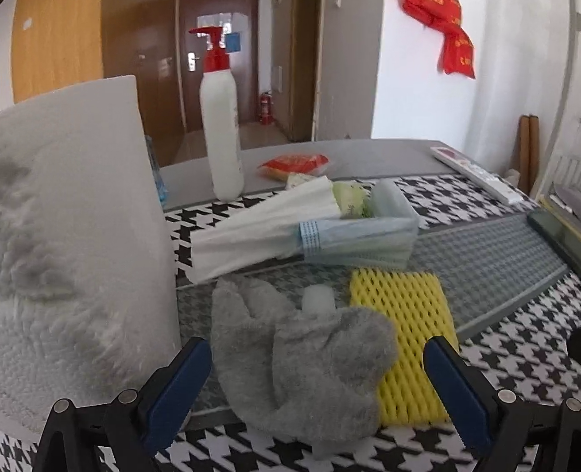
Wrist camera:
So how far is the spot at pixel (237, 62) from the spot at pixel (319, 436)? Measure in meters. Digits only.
3.84
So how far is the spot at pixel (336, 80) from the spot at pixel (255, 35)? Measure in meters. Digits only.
2.23
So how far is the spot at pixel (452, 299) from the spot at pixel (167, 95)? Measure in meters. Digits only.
2.96
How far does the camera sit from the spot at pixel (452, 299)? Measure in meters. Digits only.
0.18
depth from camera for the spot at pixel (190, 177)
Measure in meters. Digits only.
0.37
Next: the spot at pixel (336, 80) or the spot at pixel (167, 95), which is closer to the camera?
spot at pixel (336, 80)
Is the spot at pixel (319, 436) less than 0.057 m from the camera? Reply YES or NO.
NO
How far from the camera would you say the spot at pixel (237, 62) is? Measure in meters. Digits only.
3.02
